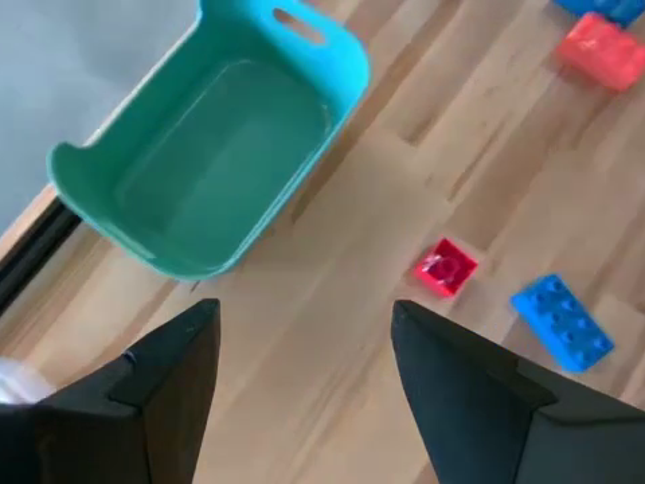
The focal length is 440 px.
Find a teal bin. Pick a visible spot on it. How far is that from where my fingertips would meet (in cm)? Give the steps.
Where the fingertips would meet: at (314, 322), depth: about 11.0 cm
Teal bin: at (188, 172), depth: about 35.1 cm
Forward = object depth - fingertip depth = 35.1 - 11.0 = 24.1 cm
Right of the fingertips: about -7.9 cm
Down from the fingertips: about -7.8 cm
Distance = sqrt(forward^2 + right^2 + down^2) = sqrt(24.1^2 + (-7.9)^2 + (-7.8)^2) = 26.5 cm
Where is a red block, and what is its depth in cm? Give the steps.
Position in the image: (598, 49)
Edges: (571, 31), (642, 74)
Apparent size = sqrt((642 - 571)^2 + (74 - 31)^2) = 83 px
Real size: about 6.4 cm
Distance = focal length * real size / apparent size = 440 * 6.4 / 83 = 33.9 cm
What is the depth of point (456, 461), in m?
0.077
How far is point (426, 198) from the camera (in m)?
0.345
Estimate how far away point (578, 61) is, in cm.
36.4
